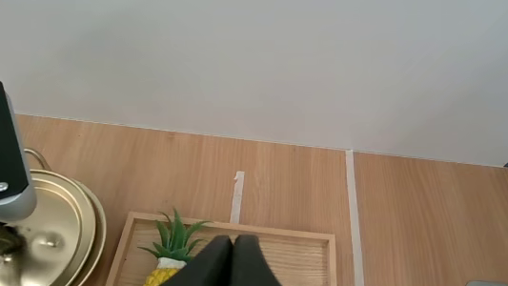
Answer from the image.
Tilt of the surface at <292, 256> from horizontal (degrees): 1
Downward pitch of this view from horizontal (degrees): 54
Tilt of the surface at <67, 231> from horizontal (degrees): 5
